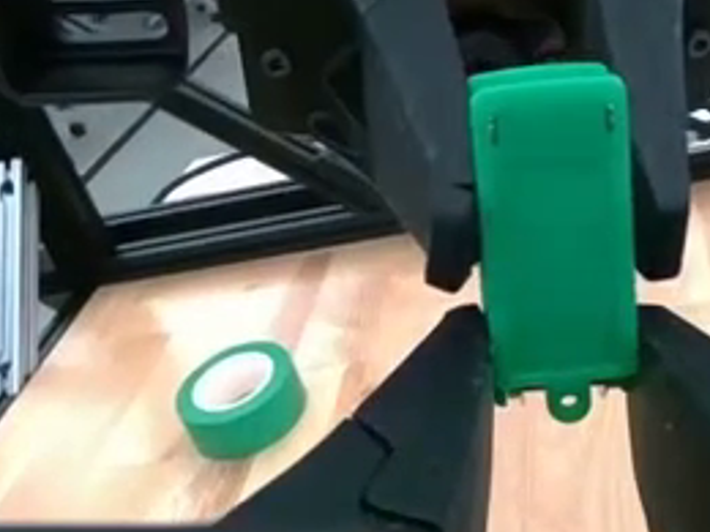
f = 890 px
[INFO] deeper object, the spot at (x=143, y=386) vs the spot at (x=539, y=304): spot at (x=143, y=386)
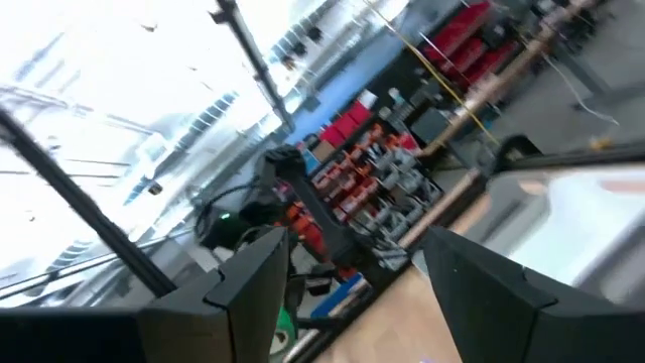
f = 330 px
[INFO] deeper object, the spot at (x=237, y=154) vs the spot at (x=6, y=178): spot at (x=237, y=154)
